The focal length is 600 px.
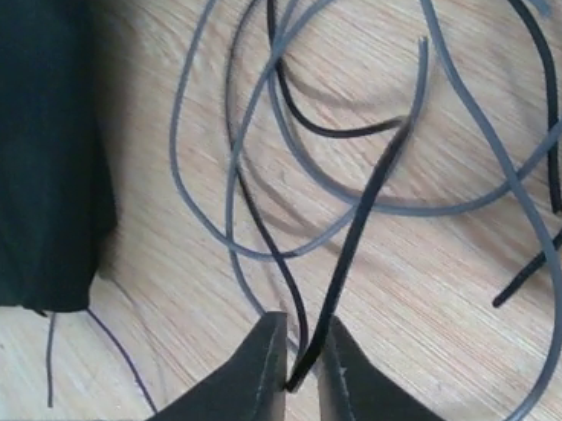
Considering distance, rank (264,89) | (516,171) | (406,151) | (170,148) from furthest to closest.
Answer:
(170,148), (264,89), (406,151), (516,171)

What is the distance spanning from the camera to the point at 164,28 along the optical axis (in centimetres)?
27.9

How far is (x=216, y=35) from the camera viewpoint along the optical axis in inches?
9.94

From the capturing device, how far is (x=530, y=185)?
0.156m

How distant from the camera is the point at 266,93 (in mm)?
229

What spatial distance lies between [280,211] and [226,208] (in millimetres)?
30

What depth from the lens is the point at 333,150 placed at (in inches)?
8.07

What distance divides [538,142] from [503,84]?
0.064 ft

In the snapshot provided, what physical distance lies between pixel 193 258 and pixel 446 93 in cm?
13.1

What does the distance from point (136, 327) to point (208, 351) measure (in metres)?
0.055

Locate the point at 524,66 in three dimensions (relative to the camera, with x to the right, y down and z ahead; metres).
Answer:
(0.065, -0.038, 0.158)

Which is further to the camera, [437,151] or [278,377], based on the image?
[437,151]

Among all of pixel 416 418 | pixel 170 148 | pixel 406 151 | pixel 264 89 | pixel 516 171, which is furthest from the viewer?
pixel 170 148

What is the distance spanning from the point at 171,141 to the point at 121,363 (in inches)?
4.44

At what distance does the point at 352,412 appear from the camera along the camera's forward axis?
0.269ft

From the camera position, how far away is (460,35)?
17.2 centimetres

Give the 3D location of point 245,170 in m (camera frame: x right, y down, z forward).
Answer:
(-0.014, -0.015, 0.237)

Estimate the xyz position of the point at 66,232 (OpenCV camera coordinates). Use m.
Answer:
(-0.098, 0.011, 0.282)

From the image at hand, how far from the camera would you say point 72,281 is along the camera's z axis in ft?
0.937

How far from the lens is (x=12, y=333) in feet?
1.269

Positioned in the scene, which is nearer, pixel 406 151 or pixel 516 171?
pixel 516 171

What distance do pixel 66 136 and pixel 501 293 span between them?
203mm
